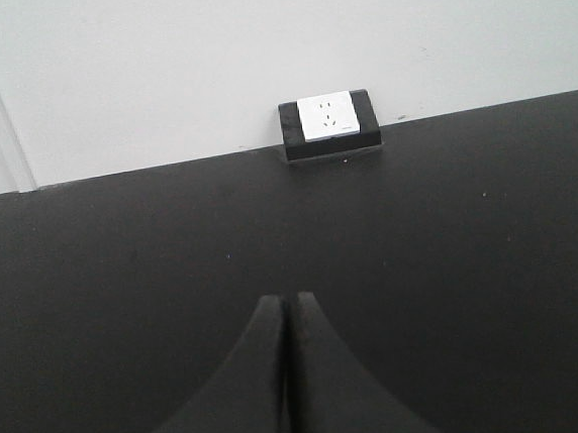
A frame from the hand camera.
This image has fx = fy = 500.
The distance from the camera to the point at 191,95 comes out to 79.6 cm.
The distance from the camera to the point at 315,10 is 75.0 cm.
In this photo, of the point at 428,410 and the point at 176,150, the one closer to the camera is the point at 428,410.
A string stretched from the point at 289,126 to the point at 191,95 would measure 16.8 cm.
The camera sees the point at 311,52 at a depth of 78.1 cm.
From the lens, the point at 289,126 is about 77.6 cm away.
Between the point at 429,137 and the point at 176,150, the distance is 41.2 cm.
